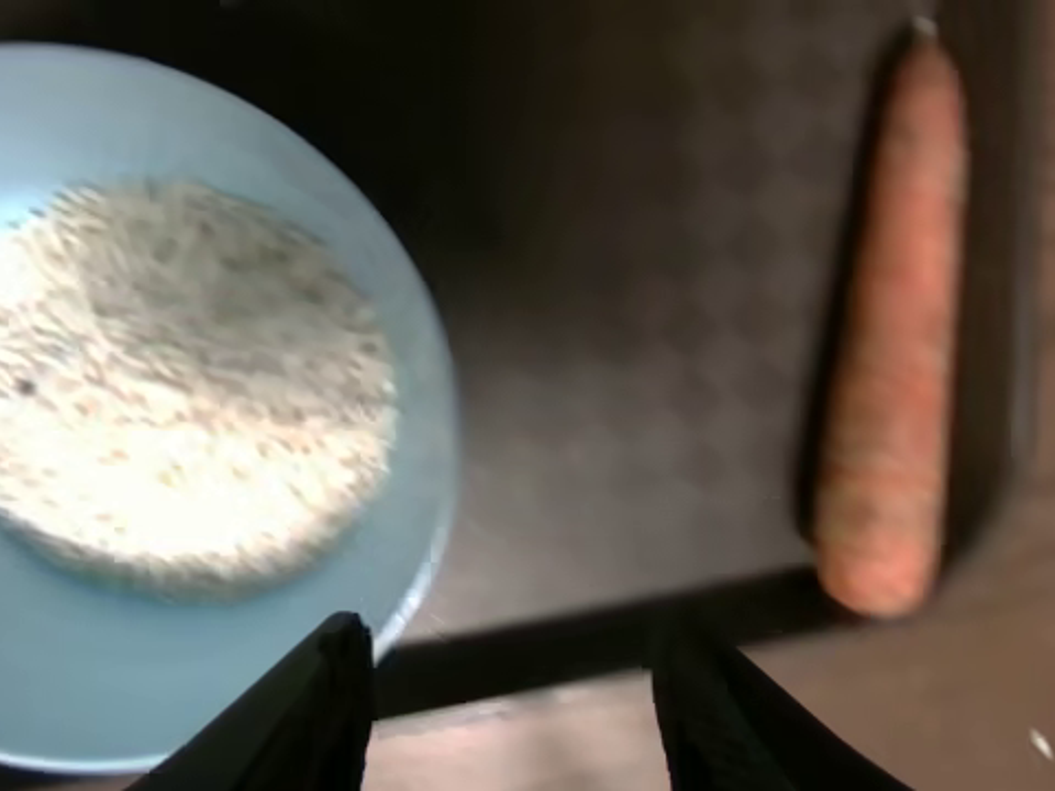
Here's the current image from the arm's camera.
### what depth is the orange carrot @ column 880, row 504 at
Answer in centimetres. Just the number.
15.7

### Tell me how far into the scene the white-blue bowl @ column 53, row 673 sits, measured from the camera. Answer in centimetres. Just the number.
13.6

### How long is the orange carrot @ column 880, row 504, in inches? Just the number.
5.1

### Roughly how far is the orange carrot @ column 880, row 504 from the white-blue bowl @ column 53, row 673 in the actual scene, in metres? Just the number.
0.173

